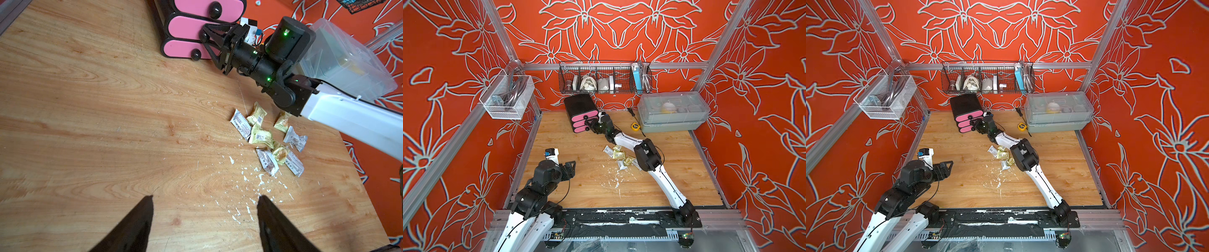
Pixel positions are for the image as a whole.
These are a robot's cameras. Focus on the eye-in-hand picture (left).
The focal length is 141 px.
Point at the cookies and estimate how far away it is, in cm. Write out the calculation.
Pixel: (261, 136)
Edge pixels: (251, 132), (272, 138)
Size in pixels = sqrt((272 - 251)^2 + (138 - 132)^2) = 22 px
Physical size ≈ 6.4 cm
Distance = focal length * physical size / size in pixels = 141 * 6.4 / 22 = 41.0 cm
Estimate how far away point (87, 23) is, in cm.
33.8
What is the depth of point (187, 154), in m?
0.309
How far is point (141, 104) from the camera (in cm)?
31.1
